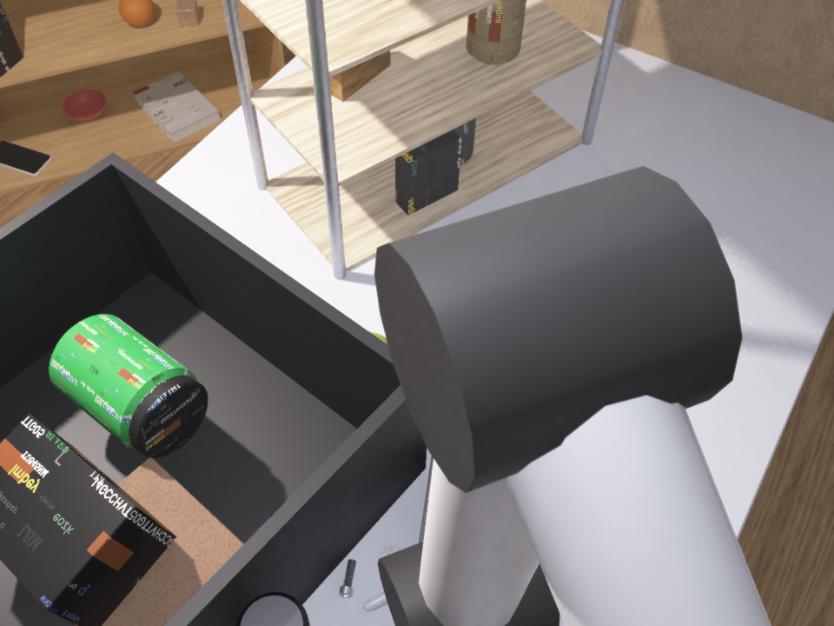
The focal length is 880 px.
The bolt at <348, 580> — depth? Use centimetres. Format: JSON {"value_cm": 77.8}
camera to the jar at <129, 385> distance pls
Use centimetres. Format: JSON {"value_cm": 74.8}
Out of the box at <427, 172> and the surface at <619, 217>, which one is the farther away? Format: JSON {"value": "box at <427, 172>"}
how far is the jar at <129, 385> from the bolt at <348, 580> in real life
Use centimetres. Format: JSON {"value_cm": 25.5}
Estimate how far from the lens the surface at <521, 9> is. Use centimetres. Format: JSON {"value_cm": 94.2}
